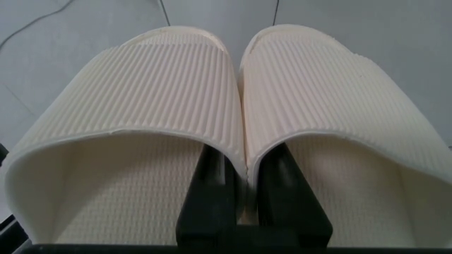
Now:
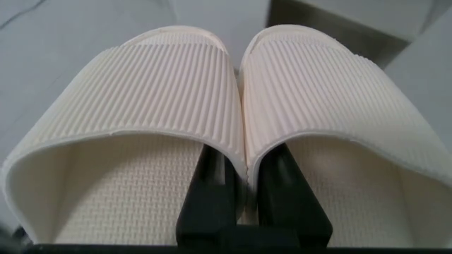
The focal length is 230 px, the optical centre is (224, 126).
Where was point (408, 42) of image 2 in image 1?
hidden
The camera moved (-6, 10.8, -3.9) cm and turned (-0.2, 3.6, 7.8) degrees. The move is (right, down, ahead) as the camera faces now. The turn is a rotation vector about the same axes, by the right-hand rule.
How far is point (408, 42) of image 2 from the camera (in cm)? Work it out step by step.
In image 1: hidden, so can't triangulate
Estimated depth: about 36.0 cm
